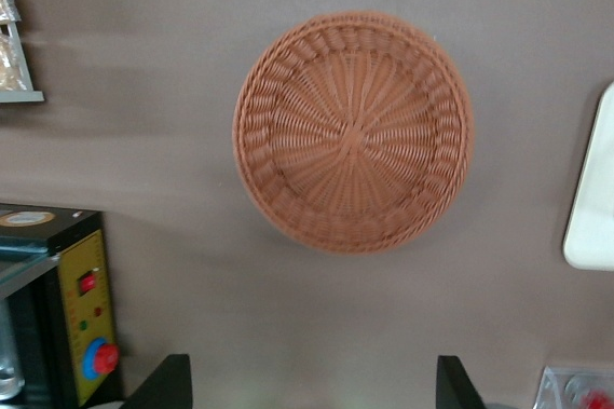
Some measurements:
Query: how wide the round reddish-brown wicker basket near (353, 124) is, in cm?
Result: 29.0 centimeters
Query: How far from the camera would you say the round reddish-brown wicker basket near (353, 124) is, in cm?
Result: 54.6 centimeters
